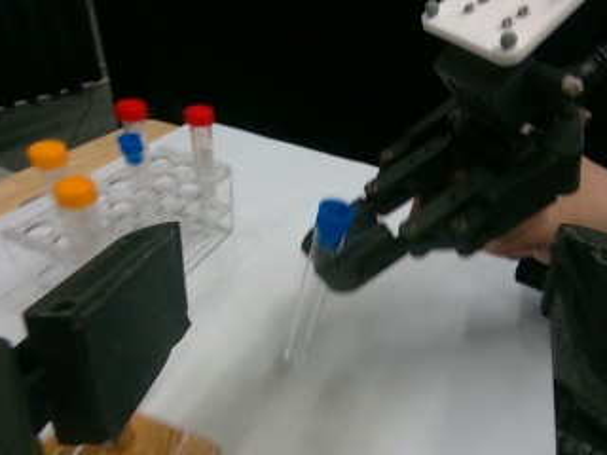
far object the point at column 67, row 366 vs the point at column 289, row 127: The point at column 289, row 127
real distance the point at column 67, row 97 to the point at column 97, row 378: 2643 millimetres
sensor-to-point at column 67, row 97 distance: 2285 millimetres
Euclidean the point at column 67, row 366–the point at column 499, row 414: 281 millimetres
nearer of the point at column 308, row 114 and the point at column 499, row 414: The point at column 499, row 414
